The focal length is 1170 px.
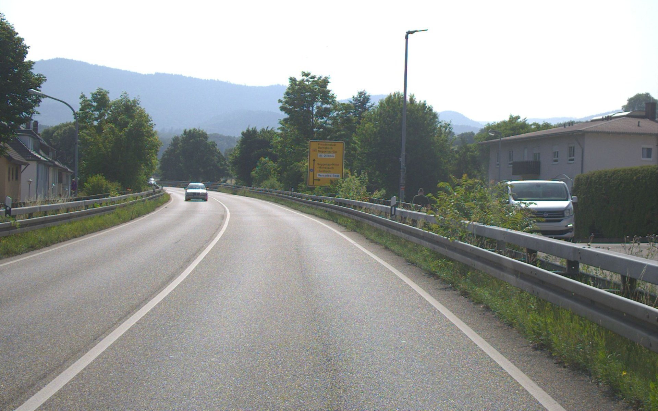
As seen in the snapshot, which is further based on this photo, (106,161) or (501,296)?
(106,161)

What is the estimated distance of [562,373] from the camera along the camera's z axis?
9.40 metres

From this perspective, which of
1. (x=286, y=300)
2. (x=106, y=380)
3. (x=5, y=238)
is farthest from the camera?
(x=5, y=238)

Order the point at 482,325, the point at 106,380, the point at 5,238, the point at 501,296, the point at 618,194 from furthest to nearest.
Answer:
the point at 618,194, the point at 5,238, the point at 501,296, the point at 482,325, the point at 106,380

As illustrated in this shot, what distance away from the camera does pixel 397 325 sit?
12.5 meters

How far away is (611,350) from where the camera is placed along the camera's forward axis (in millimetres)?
9063

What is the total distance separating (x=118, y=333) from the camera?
457 inches

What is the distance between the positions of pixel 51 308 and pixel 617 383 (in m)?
7.87

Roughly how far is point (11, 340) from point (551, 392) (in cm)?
540

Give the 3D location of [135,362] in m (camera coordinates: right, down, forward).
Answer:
(-1.61, 1.35, 9.87)

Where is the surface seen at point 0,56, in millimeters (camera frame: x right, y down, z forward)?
(-16086, -7096, 57805)

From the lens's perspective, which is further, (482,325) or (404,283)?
(404,283)

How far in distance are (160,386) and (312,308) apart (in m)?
5.36

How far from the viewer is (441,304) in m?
14.6

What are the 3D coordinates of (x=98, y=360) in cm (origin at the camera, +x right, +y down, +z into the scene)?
(-193, 134, 992)

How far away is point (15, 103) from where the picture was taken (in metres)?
57.0

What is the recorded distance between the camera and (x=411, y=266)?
68.7ft

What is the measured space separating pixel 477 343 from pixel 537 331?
577 mm

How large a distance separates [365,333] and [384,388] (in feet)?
10.0

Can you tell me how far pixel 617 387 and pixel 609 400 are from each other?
0.63 ft

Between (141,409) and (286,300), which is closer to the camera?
(141,409)

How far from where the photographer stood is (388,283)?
17425mm

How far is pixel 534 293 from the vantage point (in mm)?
12913
